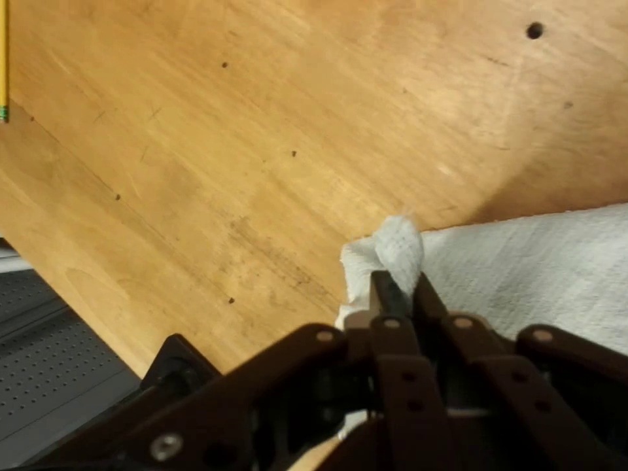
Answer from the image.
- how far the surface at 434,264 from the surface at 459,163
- 2.8 inches.
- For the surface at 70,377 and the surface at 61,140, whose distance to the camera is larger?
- The surface at 70,377.
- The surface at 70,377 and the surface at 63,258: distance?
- 29.3 inches.
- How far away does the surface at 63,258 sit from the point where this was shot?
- 20.4 inches.
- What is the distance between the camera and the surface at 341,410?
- 4.9 inches.
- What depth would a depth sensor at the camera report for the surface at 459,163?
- 12.7 inches.
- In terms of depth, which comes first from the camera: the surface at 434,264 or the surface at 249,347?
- The surface at 434,264.
